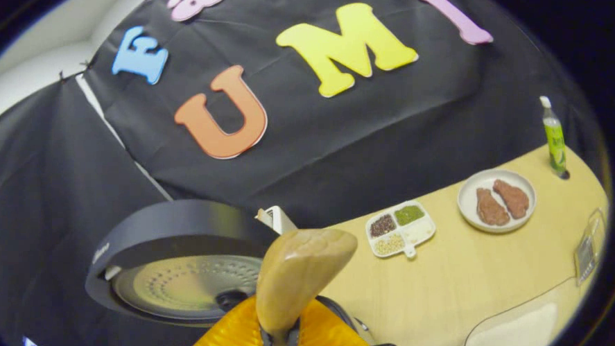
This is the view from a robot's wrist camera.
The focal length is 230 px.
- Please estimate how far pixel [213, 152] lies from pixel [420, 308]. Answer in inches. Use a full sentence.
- Between pixel [213, 152] and pixel [420, 308], the distance is 29.6 inches.
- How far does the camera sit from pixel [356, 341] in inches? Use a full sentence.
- Pixel [356, 341] has a depth from the camera of 2.8 inches.
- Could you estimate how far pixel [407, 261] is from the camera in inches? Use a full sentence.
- Pixel [407, 261] has a depth from the camera of 16.2 inches.
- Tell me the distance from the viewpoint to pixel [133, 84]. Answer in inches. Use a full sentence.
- Measured from the camera, pixel [133, 84] is 22.6 inches away.
